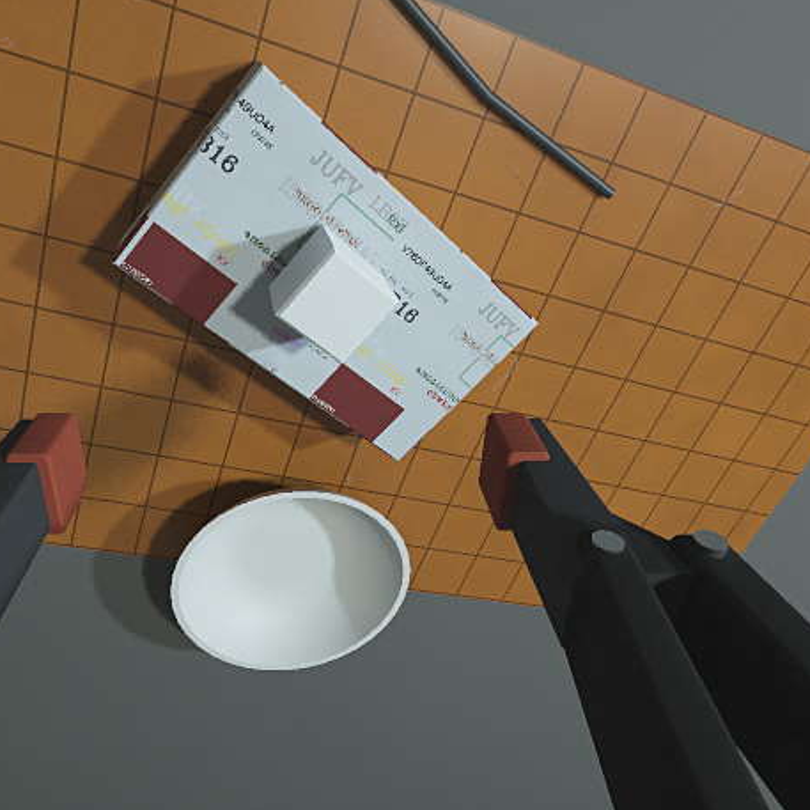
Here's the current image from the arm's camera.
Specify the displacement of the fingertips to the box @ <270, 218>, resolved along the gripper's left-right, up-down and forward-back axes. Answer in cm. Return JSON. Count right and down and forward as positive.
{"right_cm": -0.7, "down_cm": -2.6, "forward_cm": 9.0}
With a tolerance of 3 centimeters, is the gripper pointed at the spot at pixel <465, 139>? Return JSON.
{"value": false}
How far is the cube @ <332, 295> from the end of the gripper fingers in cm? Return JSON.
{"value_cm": 6.8}
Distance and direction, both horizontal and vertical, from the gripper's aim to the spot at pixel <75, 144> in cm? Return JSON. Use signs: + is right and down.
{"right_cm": -6.9, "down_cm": -4.5}
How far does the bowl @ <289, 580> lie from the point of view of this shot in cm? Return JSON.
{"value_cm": 30.8}
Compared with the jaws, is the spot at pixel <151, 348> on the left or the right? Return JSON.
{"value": "left"}
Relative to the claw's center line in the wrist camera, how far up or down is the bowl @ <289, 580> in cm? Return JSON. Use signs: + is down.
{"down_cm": 14.8}
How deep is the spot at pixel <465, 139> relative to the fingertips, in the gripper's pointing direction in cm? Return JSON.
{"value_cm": 12.7}
